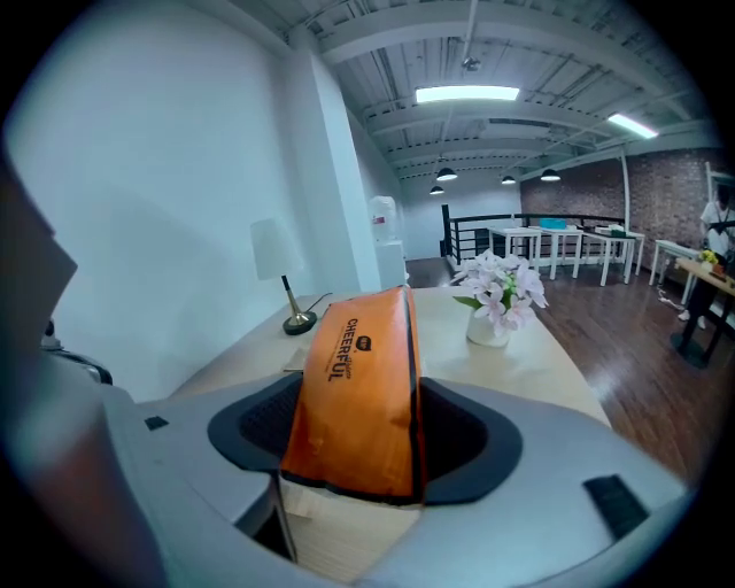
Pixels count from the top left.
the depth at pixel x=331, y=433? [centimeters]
8.4 cm
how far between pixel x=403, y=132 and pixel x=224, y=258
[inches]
151.9 in
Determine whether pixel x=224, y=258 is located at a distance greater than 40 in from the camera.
no
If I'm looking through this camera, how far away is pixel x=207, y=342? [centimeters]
46.9 cm
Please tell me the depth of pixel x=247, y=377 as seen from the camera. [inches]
15.3 in
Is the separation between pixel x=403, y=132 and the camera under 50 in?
no
